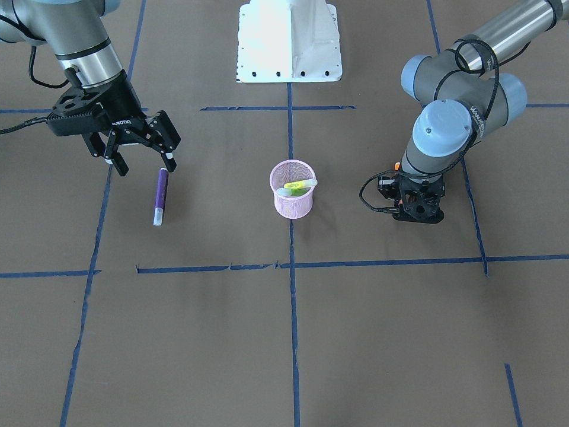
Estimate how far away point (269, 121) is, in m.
0.98
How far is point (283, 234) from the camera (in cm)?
86.0
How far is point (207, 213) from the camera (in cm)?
87.7
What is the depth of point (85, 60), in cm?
55.2
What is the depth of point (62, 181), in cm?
89.0
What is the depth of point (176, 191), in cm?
88.9
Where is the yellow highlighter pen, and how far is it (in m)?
(296, 184), 0.842 m
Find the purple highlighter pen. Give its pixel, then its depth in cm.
(162, 188), 88.1 cm
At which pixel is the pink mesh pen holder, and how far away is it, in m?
(285, 172), 0.857 m
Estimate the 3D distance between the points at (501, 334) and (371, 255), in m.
0.29
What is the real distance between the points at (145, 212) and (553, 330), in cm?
86.7
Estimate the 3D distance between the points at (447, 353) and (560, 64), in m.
0.83
